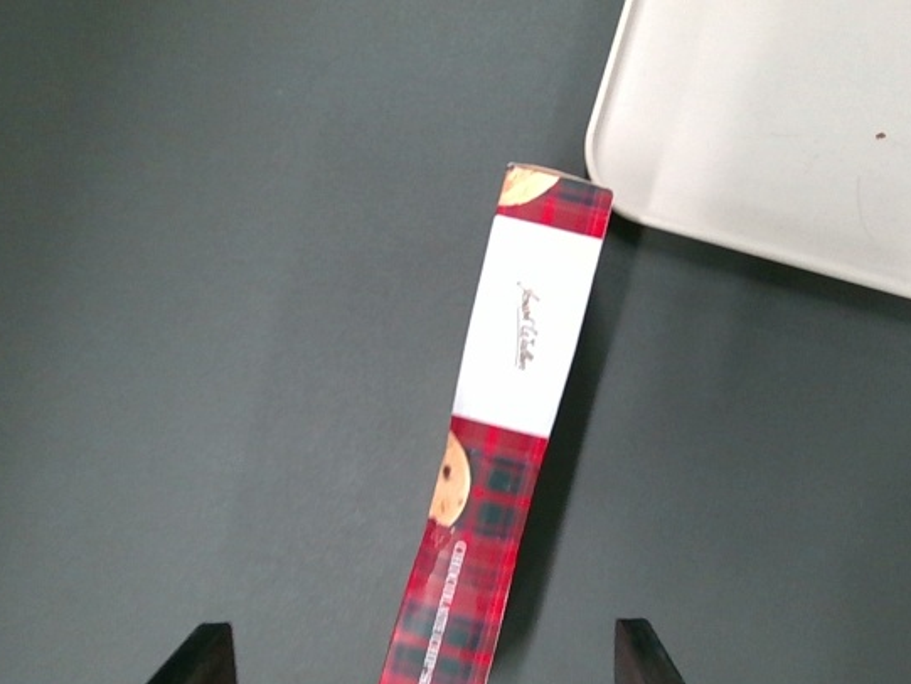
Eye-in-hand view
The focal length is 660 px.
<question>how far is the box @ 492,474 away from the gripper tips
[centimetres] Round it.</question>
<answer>about 8 cm</answer>
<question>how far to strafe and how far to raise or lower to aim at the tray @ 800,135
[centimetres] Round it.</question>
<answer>right by 16 cm, up by 15 cm</answer>
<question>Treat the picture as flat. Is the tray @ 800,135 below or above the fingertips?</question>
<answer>above</answer>
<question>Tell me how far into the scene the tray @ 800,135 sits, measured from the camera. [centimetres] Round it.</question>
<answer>about 29 cm</answer>
